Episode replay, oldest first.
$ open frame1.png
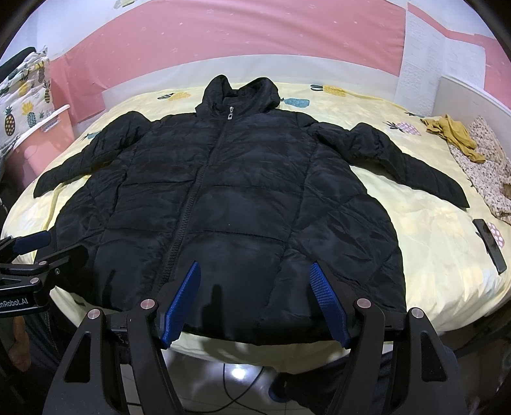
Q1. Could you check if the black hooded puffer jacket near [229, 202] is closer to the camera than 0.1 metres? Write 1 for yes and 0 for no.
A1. 0

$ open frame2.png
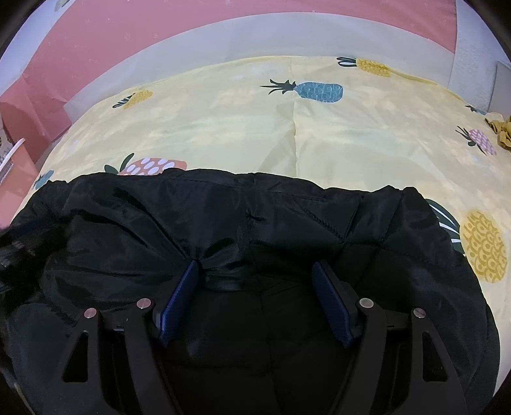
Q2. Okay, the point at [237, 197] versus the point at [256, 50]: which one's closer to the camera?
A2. The point at [237, 197]

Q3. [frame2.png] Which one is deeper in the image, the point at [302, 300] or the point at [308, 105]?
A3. The point at [308, 105]

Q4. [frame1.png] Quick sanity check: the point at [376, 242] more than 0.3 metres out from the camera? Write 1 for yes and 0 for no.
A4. 0

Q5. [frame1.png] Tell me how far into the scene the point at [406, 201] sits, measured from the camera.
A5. 0.290 metres

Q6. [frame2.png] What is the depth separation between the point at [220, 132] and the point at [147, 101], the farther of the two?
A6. 0.167 metres

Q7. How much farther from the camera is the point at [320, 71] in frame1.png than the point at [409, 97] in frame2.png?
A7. 0.443 metres

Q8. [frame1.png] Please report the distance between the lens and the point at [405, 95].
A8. 0.733 metres

